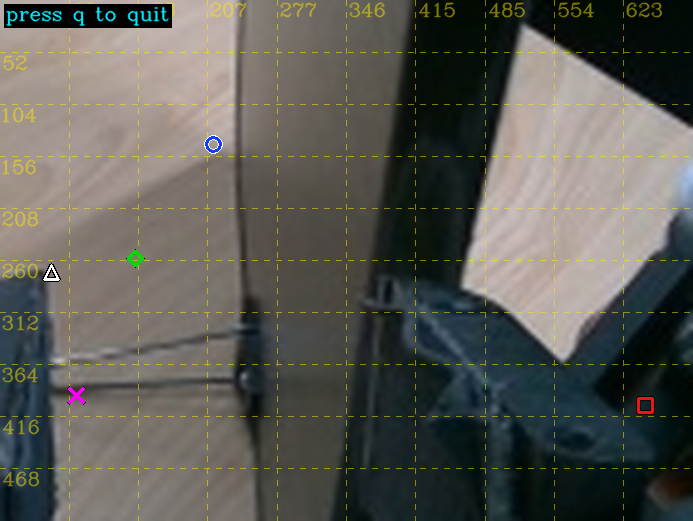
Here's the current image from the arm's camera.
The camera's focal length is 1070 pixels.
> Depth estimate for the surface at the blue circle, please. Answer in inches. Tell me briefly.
About 18.9 in from the camera.
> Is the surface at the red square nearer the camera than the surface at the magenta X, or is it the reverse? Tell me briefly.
The surface at the red square.
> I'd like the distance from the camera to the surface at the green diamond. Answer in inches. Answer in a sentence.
The camera is 15.9 in from the surface at the green diamond.
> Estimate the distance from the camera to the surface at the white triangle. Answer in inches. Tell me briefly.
Depth: 14.9 in.
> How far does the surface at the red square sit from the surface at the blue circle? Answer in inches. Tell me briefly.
Looks like 12.2 in.
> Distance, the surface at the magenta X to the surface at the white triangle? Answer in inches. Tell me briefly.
Close to 2.3 in.
